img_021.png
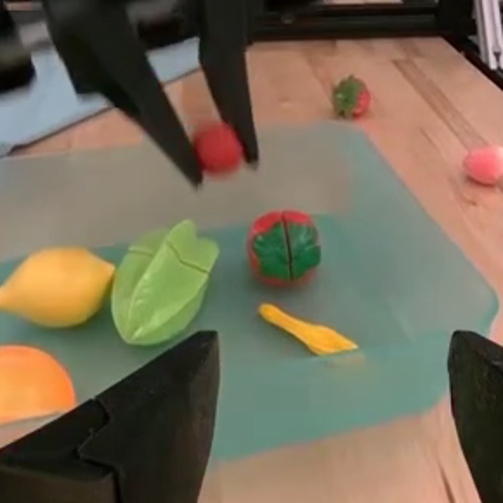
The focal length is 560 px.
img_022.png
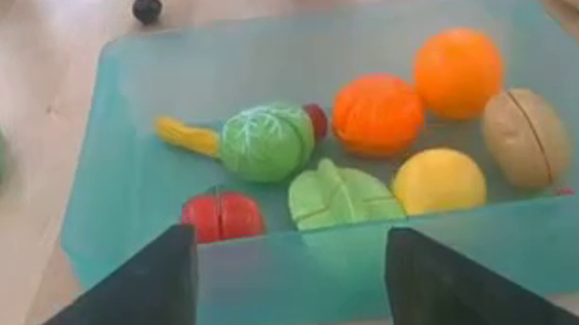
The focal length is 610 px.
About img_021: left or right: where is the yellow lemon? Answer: Left
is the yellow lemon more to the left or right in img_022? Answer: Right
